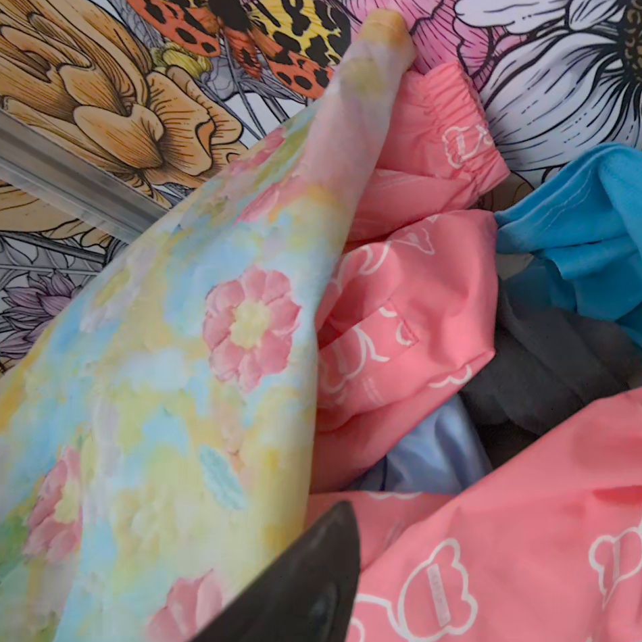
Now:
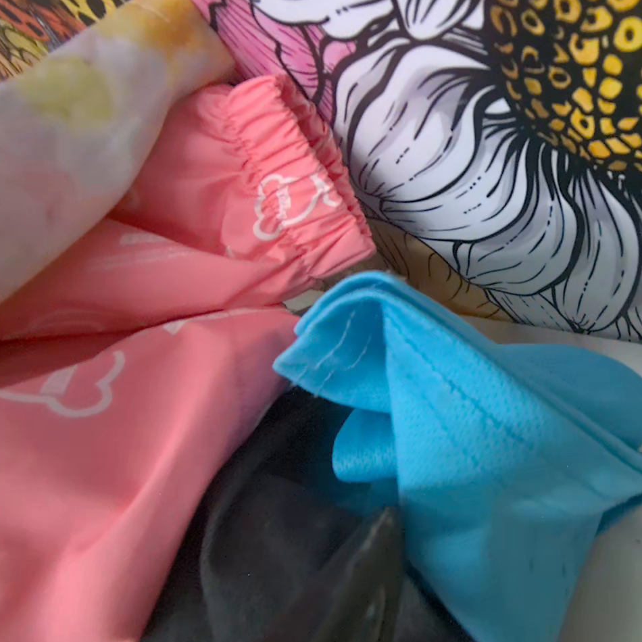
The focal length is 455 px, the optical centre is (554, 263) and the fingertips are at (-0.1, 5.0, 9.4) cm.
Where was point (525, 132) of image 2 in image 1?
[628, 78]
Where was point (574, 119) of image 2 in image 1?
out of view
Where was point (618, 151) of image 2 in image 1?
out of view
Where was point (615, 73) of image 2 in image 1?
out of view
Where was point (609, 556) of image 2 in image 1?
out of view
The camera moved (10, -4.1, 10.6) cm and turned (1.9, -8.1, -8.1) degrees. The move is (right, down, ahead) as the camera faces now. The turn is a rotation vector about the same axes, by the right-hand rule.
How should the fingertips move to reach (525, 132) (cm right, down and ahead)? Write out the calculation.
Match in image 1: (628, 78)
Lens distortion: small
Corrected for the turn = (628, 78) rotated by (-1.9, 8.1, 8.1) degrees = (720, 106)
Disparity in x = 720 - 525 = 195 px
Pixels from centre = 720 - 554 = 166 px
Depth = (focal length * move right - pixels from centre * move ahead) / disparity = (455 * 10 - 166 * 10.6) / 195 = (4550 - 1759.6) / 195 = 2790.4 / 195 = 14.3 cm
Right of the camera ≈ -0.9 cm
Down from the camera ≈ -3.9 cm
Offset = (right, down, depth) - fingertips = (-0.9, -3.9, 14.3) - (-0.1, 5.0, 9.4) = (-0.8, -8.9, 4.9) cm
Between the fingers? no
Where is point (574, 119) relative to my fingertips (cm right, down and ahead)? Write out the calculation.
Match in image 1: out of view, so can't triangulate
Depth by eye ≈ 13.4 cm
Right of the camera ≈ 0.6 cm
Down from the camera ≈ -4.0 cm
Offset = (right, down, depth) - fingertips = (0.6, -4.0, 13.4) - (-0.1, 5.0, 9.4) = (0.7, -9.0, 4.0) cm
Between the fingers? no
